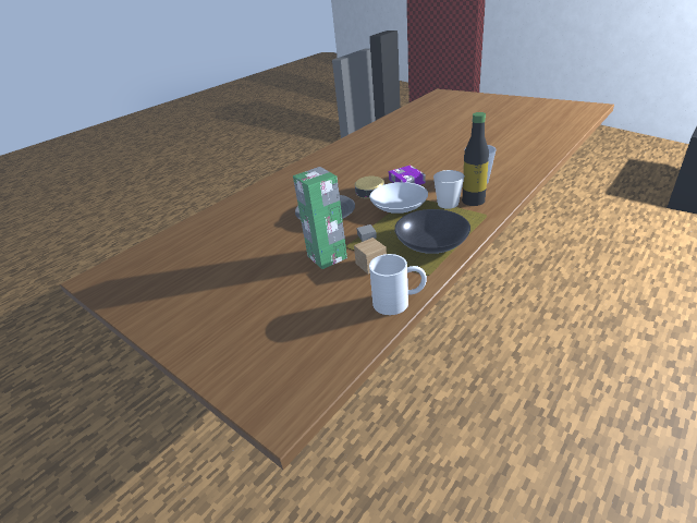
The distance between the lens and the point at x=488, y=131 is 1599 millimetres.
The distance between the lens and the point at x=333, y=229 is 965 millimetres.
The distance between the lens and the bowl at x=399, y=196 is 1234 millimetres.
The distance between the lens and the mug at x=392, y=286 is 812 millimetres.
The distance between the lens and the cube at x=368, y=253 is 939 millimetres.
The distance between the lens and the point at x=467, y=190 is 1149 millimetres.
